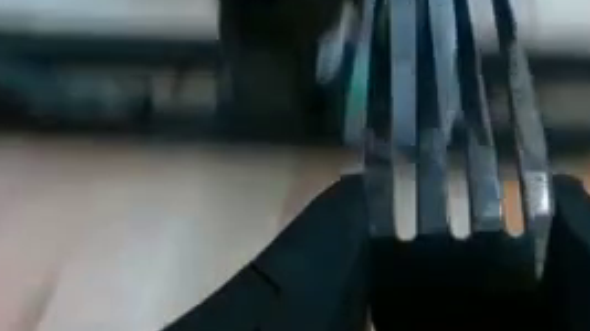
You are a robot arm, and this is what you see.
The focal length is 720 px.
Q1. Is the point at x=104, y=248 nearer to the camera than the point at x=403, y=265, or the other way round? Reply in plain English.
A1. The closer one is the point at x=403, y=265.

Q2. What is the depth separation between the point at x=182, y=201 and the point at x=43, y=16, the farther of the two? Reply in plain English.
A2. 9.0cm behind.

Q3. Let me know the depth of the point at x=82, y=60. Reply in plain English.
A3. Its depth is about 40.3cm.

